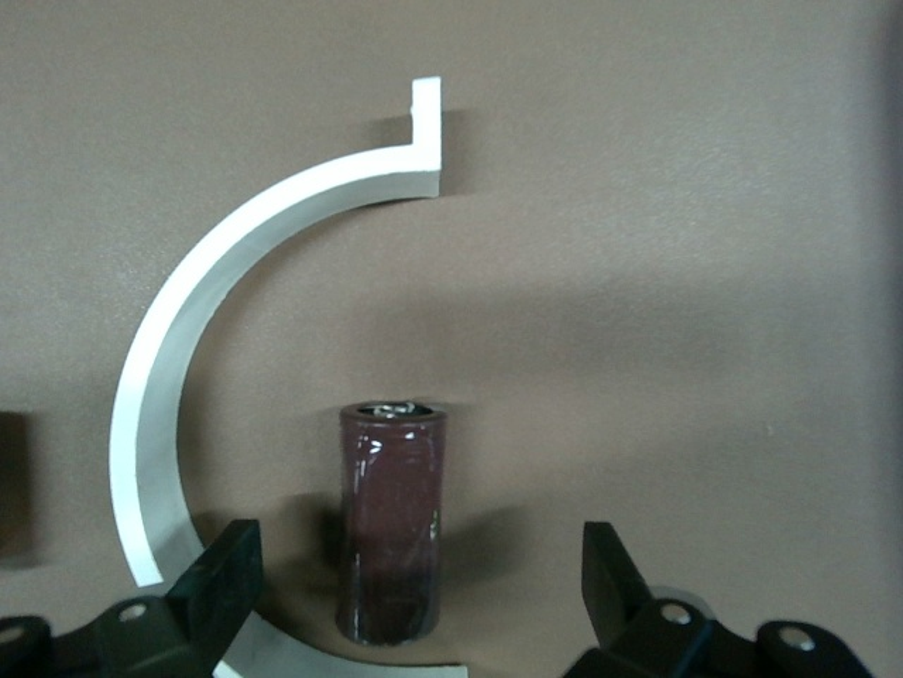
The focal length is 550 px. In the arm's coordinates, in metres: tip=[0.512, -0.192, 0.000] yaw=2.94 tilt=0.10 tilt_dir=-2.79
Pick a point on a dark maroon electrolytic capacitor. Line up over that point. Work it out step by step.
Dark maroon electrolytic capacitor: at (394, 523)
Spot straight below the gripper: (421, 552)
Error right in the picture: about -0.008 m
Error up in the picture: about 0.017 m
Picture right, in the arm's axes = (cos(yaw), sin(yaw)) = (cos(2.94), sin(2.94)) = (-0.980, 0.200)
Picture up, in the arm's axes = (-sin(yaw), cos(yaw)) = (-0.200, -0.980)
Move = error right * picture right + error up * picture up = -0.008 * (-0.980, 0.200) + 0.017 * (-0.200, -0.980) = (0.004, -0.018) m
New position = tip + move = (0.512, -0.192) + (0.004, -0.018) = (0.516, -0.210) m
Distance to move = sqrt(0.004^2 + (-0.018)^2) = 0.018 m
Lined up before moving (within 0.02 m)? 0.018 < 0.02, so yes
